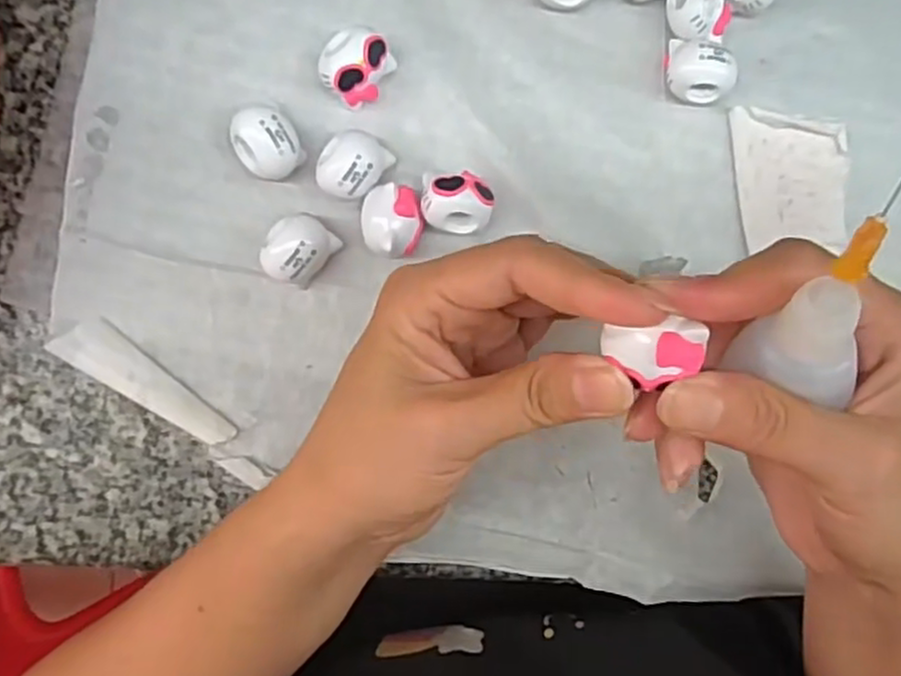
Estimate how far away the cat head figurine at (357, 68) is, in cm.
26.2
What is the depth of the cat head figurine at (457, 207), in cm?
26.4
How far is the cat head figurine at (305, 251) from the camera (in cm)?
26.2
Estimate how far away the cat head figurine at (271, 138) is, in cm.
26.1
